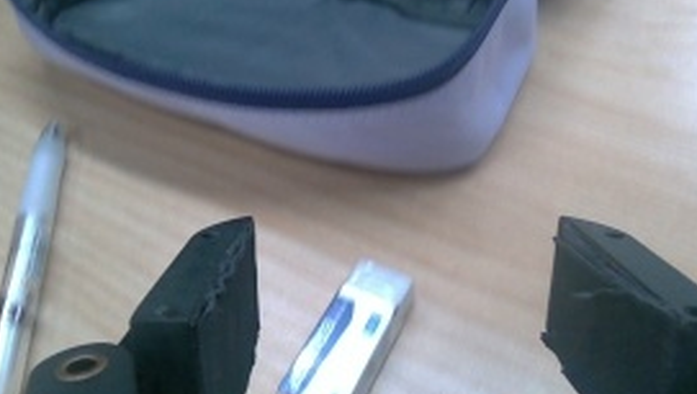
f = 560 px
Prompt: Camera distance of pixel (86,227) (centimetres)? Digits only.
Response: 19.4

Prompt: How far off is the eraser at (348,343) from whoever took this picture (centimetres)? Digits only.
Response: 14.0

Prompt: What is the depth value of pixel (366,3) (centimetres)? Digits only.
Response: 25.2

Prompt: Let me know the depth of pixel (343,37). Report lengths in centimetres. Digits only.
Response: 23.8

